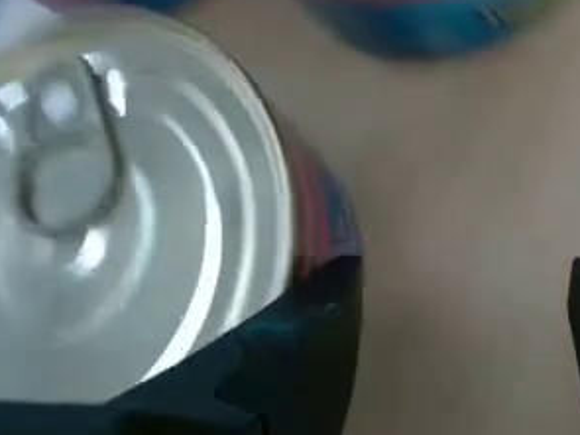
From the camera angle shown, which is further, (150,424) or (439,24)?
(439,24)

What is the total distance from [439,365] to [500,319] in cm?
2.0

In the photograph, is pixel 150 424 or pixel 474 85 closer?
pixel 150 424

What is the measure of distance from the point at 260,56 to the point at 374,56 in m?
0.030

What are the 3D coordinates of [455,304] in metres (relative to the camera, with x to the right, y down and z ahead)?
(0.042, 0.022, 0.159)

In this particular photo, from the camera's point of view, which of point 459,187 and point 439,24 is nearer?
point 439,24

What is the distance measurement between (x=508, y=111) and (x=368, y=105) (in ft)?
0.113

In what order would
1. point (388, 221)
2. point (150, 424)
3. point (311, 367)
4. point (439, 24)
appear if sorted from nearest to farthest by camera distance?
1. point (150, 424)
2. point (311, 367)
3. point (439, 24)
4. point (388, 221)

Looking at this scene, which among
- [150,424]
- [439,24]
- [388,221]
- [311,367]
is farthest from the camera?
[388,221]

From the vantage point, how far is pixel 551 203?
0.518ft

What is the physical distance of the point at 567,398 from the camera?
0.151 metres

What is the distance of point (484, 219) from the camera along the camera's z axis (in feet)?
0.511

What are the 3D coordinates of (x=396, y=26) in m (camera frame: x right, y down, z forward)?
(0.023, -0.040, 0.131)

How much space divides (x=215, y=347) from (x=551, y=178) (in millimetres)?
117

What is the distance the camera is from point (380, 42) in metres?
0.139

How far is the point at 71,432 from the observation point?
0.038m

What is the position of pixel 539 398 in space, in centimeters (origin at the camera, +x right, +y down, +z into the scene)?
(6.2, 4.5, 15.3)

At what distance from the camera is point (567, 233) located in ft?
0.514

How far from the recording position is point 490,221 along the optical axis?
15.6cm

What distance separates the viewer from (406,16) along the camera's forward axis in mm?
127

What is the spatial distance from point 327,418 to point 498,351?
9.2cm

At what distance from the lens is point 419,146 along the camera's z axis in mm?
143
